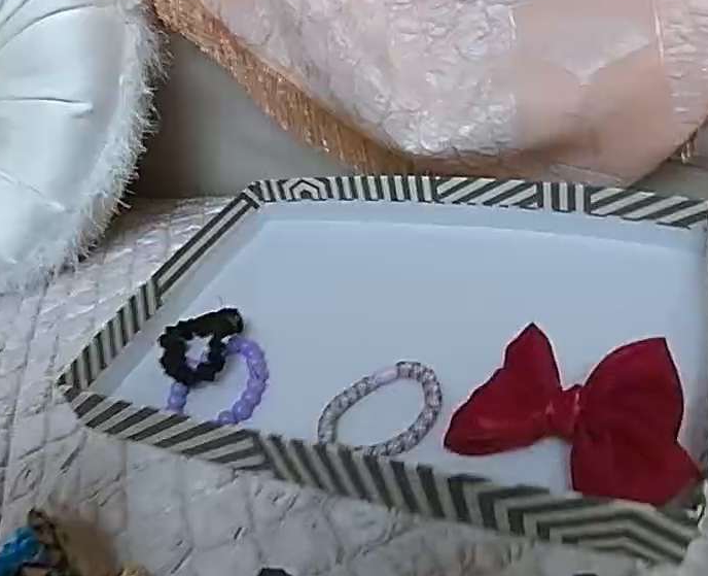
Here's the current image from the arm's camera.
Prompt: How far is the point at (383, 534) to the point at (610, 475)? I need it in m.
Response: 0.10 meters

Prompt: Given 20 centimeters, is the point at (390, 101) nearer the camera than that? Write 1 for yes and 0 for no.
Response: 0

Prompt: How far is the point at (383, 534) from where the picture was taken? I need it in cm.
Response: 24 centimeters

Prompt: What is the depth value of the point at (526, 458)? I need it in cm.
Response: 25 centimeters

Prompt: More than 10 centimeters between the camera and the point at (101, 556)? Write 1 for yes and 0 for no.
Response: 1

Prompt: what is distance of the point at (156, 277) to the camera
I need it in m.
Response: 0.40 meters

